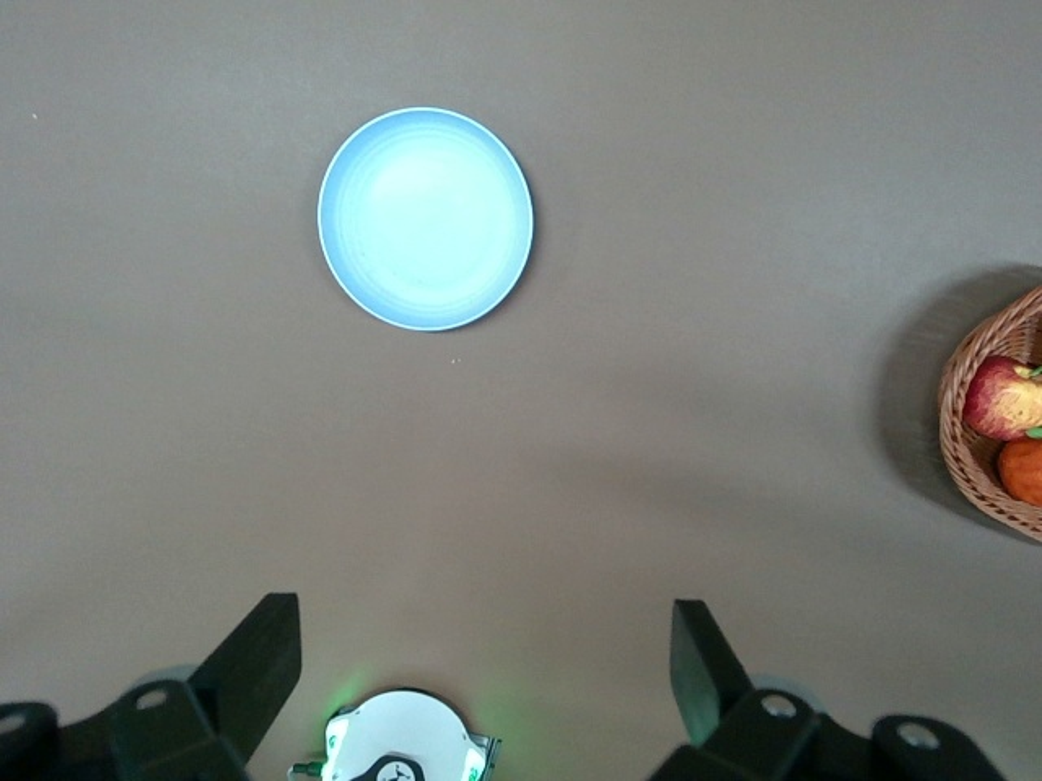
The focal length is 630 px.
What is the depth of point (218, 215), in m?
0.613
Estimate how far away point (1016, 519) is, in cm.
59.2
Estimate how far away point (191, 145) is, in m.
0.599
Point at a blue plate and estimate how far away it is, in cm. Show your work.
Position in the image: (425, 202)
Opposite edges: (327, 170), (523, 267)
Apparent size = sqrt((523 - 327)^2 + (267 - 170)^2) = 219 px
Actual size: about 20.0 cm
Depth = focal length * actual size / apparent size = 630 * 20.0 / 219 = 57.5 cm
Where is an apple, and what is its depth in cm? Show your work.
Position in the image: (1003, 394)
Opposite edges: (1002, 357), (1002, 440)
Apparent size = 440 - 357 = 83 px
Actual size: about 7.4 cm
Depth = focal length * actual size / apparent size = 630 * 7.4 / 83 = 56.2 cm
